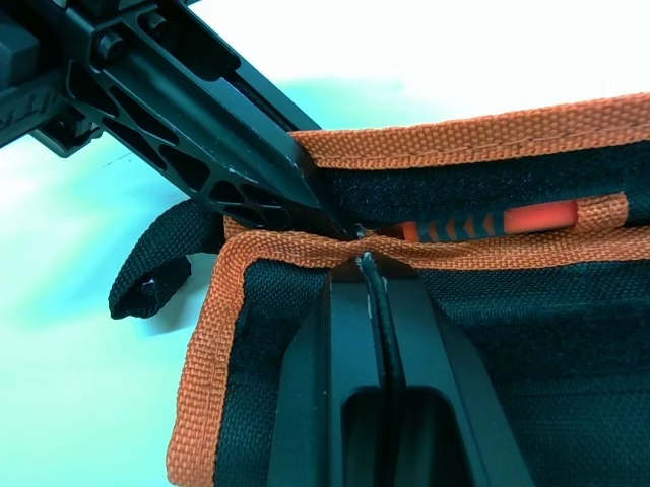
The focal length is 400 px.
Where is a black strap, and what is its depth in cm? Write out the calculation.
Pixel: (156, 268)
Edges: (111, 311), (211, 212)
Size in pixels = sqrt((211 - 111)^2 + (311 - 212)^2) = 141 px
Real size: about 3.6 cm
Distance = focal length * real size / size in pixels = 400 * 3.6 / 141 = 10.2 cm
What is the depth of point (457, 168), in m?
0.09
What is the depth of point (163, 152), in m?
0.10
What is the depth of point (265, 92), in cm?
10.4
